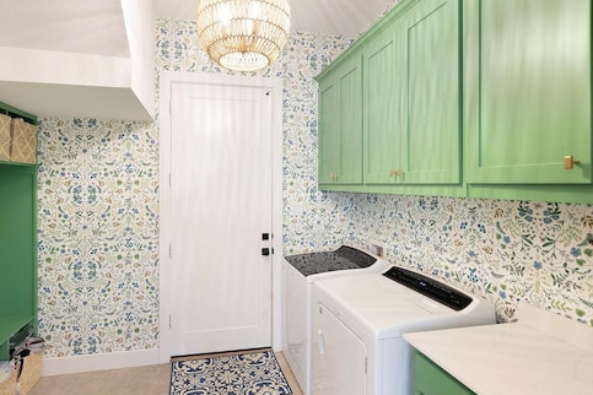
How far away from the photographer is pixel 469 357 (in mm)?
1247

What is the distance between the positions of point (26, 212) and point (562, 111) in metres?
3.02

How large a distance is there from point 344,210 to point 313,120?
0.83 metres

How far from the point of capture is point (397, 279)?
220cm

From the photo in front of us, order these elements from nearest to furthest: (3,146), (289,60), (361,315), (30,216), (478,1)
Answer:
(478,1) → (361,315) → (3,146) → (30,216) → (289,60)

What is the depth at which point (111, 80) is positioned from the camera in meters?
1.60

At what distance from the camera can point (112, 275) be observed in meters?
2.51

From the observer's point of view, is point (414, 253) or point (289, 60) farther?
point (289, 60)

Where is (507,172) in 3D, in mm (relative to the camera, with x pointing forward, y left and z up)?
(1158, -681, 87)

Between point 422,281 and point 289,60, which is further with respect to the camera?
point 289,60

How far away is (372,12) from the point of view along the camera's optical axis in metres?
2.53

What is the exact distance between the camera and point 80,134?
2.38 meters

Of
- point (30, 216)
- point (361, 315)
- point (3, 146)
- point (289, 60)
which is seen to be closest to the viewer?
point (361, 315)

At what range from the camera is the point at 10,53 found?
147cm

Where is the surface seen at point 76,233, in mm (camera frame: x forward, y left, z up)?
(2418, 1660, -270)

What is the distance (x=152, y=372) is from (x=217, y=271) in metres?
0.86

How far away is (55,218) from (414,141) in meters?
2.50

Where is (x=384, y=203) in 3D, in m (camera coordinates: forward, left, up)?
(2.60, -0.65, -0.03)

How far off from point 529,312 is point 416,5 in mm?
1431

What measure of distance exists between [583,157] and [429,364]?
83 centimetres

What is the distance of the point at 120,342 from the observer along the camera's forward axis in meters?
2.57

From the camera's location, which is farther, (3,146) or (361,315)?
(3,146)

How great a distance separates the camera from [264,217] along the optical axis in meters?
2.83
